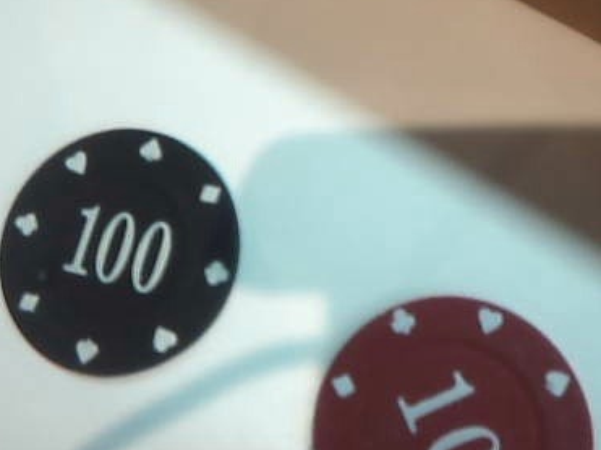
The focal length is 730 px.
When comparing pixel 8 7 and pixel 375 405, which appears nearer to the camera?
pixel 375 405

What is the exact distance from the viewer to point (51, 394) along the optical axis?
119 mm

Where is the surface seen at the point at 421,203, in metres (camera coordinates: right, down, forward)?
(0.018, -0.003, 0.109)

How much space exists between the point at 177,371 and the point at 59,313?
0.069 ft

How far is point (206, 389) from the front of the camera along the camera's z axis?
113 mm

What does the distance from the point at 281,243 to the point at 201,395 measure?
0.025 metres

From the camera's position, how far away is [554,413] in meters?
0.100

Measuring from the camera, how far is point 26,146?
125 mm

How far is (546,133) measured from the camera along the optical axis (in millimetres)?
105

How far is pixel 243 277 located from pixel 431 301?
29mm

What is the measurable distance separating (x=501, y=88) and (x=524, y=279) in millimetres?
29

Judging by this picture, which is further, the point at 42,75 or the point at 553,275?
the point at 42,75

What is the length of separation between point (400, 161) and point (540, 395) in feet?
0.128

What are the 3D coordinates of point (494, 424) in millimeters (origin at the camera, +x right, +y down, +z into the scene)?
(27, 28, 102)

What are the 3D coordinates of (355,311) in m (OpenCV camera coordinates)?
(0.008, 0.013, 0.109)

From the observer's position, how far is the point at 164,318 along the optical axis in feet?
0.377

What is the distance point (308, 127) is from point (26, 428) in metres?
0.063

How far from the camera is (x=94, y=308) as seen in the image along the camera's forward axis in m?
0.117

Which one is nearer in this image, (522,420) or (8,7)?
(522,420)

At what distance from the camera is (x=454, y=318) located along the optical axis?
105 mm

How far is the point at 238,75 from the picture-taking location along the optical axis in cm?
11.8
